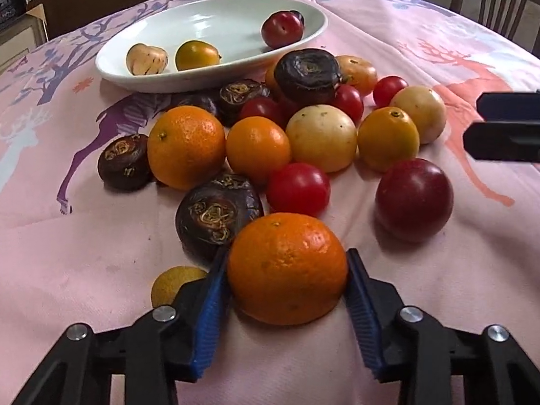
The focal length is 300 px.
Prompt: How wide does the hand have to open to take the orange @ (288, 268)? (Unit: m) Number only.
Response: 0.043

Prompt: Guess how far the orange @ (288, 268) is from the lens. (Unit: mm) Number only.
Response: 94

